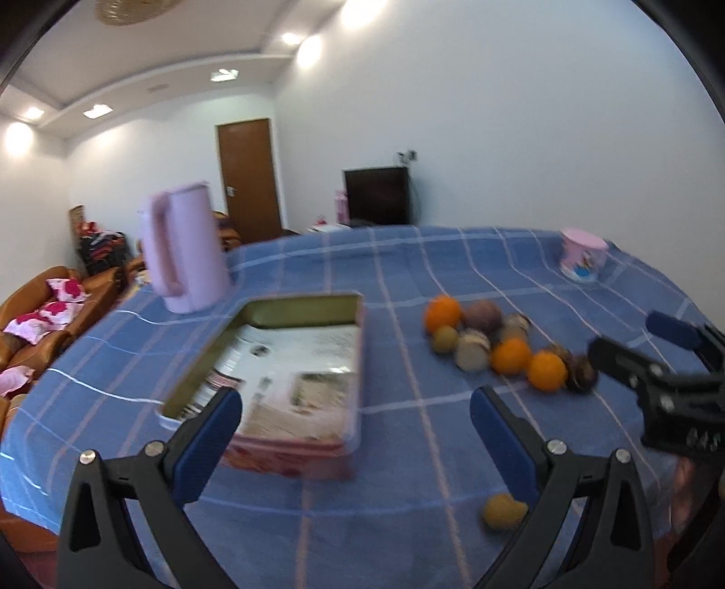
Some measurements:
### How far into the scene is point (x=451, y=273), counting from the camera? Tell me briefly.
The estimated depth of point (x=451, y=273) from the camera is 18.1 inches.

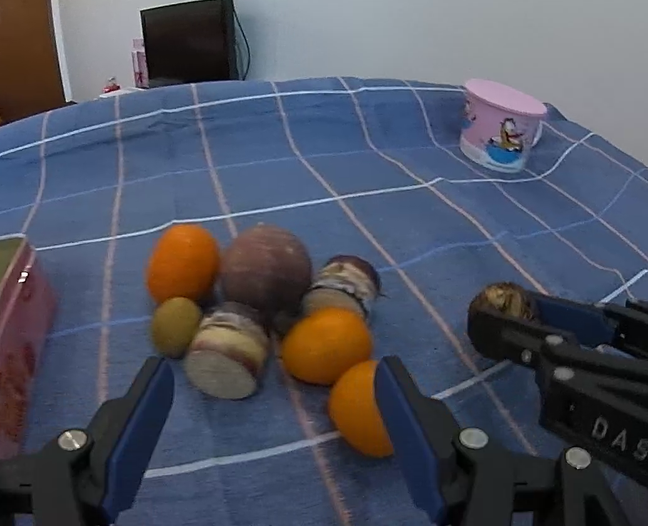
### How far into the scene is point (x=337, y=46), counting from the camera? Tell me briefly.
The estimated depth of point (x=337, y=46) from the camera is 48.6 inches.

